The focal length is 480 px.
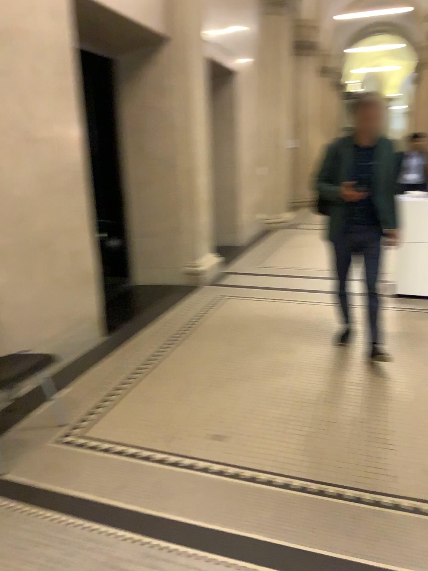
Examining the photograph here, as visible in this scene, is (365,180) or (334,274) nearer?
(365,180)

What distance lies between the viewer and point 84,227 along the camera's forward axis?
12.0 feet

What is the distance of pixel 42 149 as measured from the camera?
3455 millimetres

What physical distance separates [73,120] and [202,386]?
83.4 inches

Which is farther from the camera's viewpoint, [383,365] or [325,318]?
[325,318]

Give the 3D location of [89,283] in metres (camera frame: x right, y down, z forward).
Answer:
(-0.99, 0.00, 3.77)

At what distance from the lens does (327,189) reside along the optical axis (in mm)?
3451

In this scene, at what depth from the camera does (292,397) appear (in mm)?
3025

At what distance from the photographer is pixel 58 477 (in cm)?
231

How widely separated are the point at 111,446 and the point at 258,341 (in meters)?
1.72

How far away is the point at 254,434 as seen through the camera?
262 cm

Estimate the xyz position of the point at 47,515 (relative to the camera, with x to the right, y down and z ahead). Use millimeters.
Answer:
(-734, 1010, 2084)

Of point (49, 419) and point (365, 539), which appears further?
point (49, 419)

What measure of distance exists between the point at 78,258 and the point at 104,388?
105 cm

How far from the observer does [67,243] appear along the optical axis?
360 cm

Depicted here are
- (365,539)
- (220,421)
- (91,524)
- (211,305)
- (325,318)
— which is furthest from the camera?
(211,305)

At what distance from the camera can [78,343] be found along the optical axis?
3.72 m

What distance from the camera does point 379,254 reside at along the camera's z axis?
3.47 meters

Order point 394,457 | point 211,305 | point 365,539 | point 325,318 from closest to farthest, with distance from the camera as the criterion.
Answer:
point 365,539, point 394,457, point 325,318, point 211,305

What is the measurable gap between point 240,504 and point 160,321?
2530 mm

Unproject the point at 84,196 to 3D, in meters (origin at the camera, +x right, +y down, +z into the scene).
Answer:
(-0.99, -0.67, 3.63)

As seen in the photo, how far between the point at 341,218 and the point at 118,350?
6.57 feet

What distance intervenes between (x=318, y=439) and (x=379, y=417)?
447 mm
